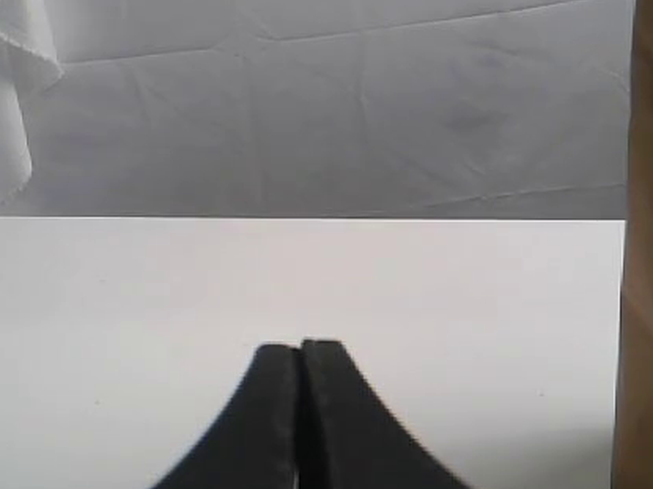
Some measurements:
Prompt: which is nearer, pixel (479, 24) or pixel (464, 315)
Response: pixel (464, 315)

Prompt: which is nearer, pixel (131, 463) or pixel (233, 29)
Response: pixel (131, 463)

Prompt: What's the depth of pixel (406, 74) in this frame (centimeters)? Just the number.
Response: 89.6

